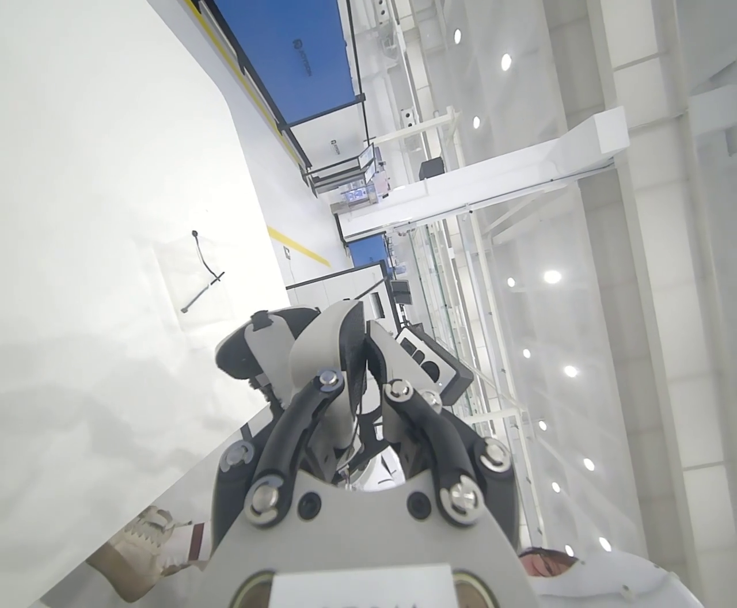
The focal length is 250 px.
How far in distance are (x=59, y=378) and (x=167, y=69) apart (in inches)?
15.62

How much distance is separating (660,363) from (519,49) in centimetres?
370.5

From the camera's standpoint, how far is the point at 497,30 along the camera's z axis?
3038 mm

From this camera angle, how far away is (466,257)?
423.7cm

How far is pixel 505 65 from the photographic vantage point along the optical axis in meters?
3.07

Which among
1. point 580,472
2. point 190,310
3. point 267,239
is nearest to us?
point 190,310

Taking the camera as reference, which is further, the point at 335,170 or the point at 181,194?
the point at 335,170

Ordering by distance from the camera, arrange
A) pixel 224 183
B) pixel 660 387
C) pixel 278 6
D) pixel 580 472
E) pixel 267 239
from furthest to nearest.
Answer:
1. pixel 580 472
2. pixel 660 387
3. pixel 278 6
4. pixel 267 239
5. pixel 224 183

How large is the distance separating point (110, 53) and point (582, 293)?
13.157ft

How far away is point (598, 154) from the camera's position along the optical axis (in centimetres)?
259.2

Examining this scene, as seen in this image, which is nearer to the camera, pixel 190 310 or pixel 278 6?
pixel 190 310

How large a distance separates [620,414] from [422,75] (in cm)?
520.2

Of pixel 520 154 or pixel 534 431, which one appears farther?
pixel 534 431

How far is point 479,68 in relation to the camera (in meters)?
3.35

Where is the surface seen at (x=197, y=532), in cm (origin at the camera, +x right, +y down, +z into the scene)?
(-35.7, 48.1, 55.5)

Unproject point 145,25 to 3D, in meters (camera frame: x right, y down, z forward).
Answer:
(-0.260, -0.344, 0.310)

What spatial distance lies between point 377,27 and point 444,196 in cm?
270.7

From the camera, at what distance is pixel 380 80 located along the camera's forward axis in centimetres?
379.5

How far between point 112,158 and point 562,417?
487.0 centimetres

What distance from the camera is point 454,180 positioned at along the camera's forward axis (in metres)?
3.00

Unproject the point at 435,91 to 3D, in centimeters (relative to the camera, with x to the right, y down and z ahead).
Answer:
(108.5, -322.6, 378.0)

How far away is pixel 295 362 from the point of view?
9.7 centimetres

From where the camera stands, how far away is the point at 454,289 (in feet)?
14.57
